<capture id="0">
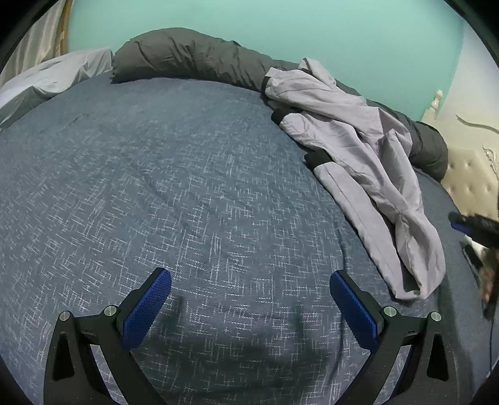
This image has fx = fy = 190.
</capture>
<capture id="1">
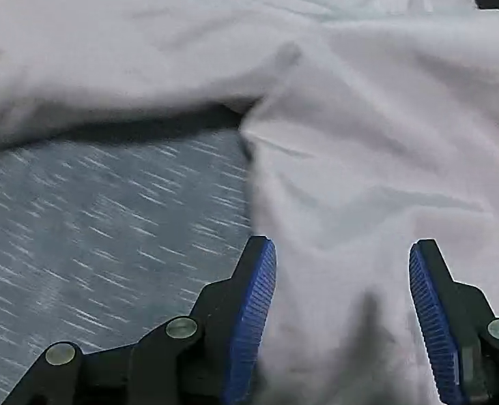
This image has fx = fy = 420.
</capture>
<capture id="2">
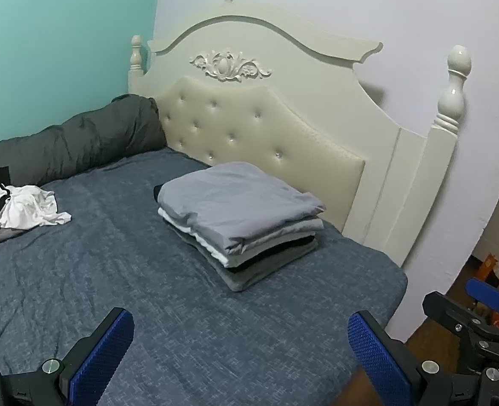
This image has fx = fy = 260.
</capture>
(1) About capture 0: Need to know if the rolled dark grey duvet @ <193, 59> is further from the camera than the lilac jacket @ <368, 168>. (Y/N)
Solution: Y
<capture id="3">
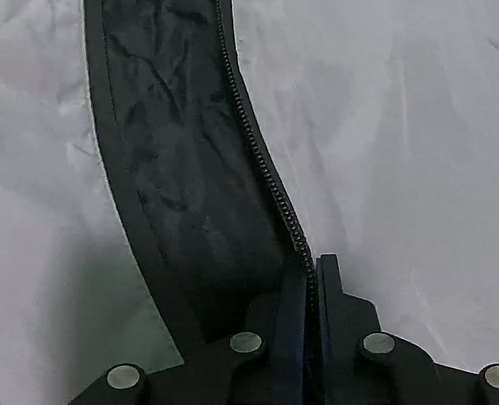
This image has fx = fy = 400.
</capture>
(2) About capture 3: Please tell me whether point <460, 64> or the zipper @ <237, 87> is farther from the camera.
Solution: point <460, 64>
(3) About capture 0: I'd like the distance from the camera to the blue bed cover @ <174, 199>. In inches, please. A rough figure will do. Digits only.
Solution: 7
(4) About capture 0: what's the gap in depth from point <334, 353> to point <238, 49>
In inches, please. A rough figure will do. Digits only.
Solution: 16
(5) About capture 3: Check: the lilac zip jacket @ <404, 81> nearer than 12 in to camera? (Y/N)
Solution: Y
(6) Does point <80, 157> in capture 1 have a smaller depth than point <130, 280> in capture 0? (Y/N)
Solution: N
